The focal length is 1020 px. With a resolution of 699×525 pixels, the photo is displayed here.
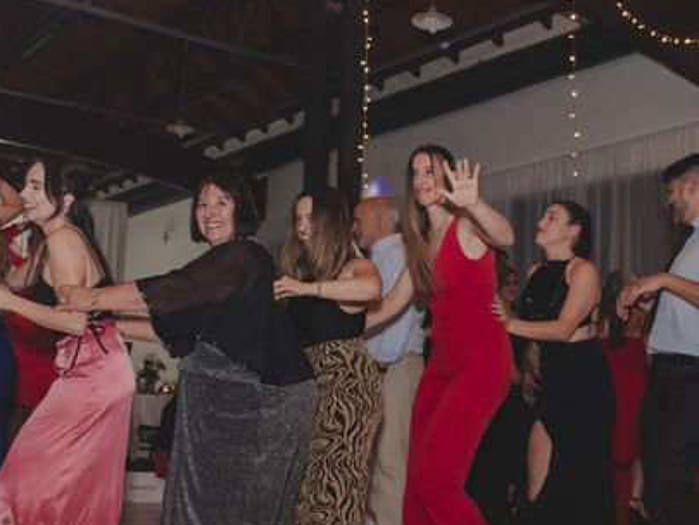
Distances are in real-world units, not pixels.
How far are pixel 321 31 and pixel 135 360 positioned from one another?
37.5 feet

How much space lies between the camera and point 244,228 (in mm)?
2739

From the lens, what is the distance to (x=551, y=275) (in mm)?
3599

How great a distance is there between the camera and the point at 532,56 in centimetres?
917

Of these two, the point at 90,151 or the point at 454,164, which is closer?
the point at 454,164

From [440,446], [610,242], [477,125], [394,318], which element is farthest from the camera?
[477,125]

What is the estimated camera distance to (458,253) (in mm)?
3262

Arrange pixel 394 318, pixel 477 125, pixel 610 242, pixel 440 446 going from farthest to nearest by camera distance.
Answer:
pixel 477 125 → pixel 610 242 → pixel 394 318 → pixel 440 446

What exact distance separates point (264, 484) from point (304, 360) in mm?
340

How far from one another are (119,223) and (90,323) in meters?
14.1

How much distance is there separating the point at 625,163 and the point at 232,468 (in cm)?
663

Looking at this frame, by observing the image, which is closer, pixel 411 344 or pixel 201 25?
pixel 411 344

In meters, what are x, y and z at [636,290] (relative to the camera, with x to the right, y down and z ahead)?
(0.91, 0.09, 3.29)

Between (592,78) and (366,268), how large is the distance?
21.8ft

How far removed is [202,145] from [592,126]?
6.40 meters

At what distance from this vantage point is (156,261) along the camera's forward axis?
1641cm

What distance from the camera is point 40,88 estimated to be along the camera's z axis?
13165 mm

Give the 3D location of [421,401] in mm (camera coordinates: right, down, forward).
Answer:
(233, 449, 3310)

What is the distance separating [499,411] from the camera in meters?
4.60

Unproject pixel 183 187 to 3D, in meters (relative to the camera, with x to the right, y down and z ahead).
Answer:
(-2.03, -0.92, 12.39)

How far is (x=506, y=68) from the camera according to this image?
31.0 feet

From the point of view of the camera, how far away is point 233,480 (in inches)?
104

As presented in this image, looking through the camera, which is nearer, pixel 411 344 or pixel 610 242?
pixel 411 344
